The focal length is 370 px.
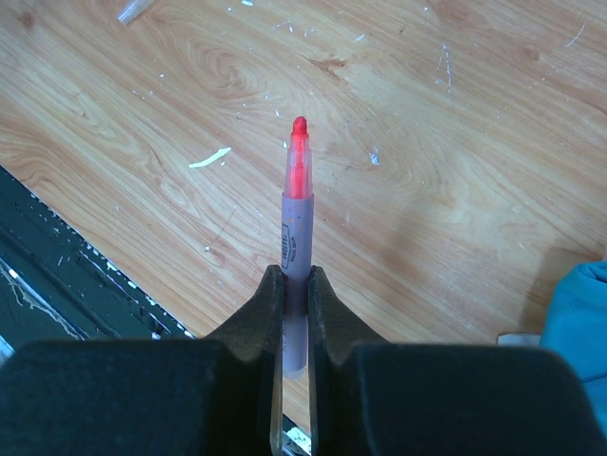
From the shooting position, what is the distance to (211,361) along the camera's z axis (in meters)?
0.04

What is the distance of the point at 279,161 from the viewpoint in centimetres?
24.0

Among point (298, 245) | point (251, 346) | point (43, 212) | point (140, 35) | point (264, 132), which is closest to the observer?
point (251, 346)

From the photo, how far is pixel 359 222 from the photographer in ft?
0.74

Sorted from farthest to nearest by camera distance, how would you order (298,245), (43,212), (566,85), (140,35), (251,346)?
1. (43,212)
2. (140,35)
3. (566,85)
4. (298,245)
5. (251,346)

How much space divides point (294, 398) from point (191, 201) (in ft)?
0.49

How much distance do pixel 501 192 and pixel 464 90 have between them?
6.1 centimetres

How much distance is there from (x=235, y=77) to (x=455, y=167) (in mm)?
153

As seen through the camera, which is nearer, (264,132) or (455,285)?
(455,285)

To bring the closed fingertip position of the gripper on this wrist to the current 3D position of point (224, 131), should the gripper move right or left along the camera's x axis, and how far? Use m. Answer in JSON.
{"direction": "left", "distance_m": 0.046}

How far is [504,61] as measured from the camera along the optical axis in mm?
203

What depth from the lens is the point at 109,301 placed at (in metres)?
0.28

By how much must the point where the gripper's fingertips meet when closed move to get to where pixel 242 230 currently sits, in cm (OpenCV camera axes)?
(-3.3, -1.6, 9.9)

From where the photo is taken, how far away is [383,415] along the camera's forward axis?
0.099 ft

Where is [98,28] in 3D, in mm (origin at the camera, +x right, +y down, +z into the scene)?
(-156, -152, 280)

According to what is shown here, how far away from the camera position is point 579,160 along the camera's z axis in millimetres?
193

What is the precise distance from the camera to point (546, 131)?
19.7 cm

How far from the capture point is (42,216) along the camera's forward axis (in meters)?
0.30

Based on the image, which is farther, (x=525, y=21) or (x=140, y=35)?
(x=140, y=35)

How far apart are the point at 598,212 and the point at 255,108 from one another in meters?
0.21

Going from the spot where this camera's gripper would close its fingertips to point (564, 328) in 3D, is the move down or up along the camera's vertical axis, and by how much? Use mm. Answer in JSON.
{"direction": "down", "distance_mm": 28}

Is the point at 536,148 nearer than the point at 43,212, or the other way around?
the point at 536,148

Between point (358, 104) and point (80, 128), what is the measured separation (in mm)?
217

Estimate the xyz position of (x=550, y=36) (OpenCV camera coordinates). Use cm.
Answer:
(13.4, -10.2, 19.6)

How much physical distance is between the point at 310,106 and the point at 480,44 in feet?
0.34

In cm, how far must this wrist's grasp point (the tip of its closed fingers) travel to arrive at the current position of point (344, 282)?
8.8

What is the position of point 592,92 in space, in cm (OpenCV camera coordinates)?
(15.3, -7.0, 19.1)
